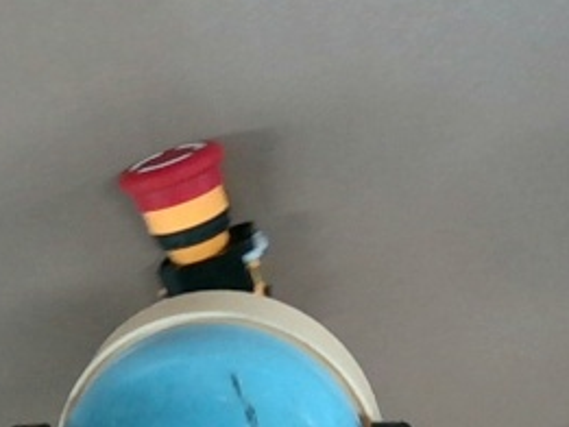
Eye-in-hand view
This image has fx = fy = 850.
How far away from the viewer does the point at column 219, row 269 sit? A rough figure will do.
30 cm.
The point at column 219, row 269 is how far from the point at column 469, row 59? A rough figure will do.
12 cm.
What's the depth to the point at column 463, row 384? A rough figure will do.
33 cm.
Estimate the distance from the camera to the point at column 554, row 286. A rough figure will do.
33 cm.
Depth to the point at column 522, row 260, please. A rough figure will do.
32 cm.
